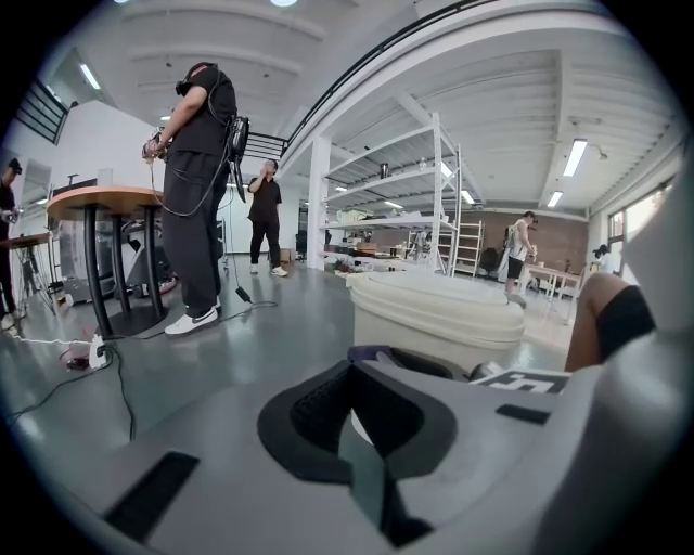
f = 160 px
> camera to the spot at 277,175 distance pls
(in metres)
4.15 m
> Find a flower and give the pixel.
No flower in view
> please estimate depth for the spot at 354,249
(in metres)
2.25 m
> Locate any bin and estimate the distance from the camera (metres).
439,315, 0.18 m
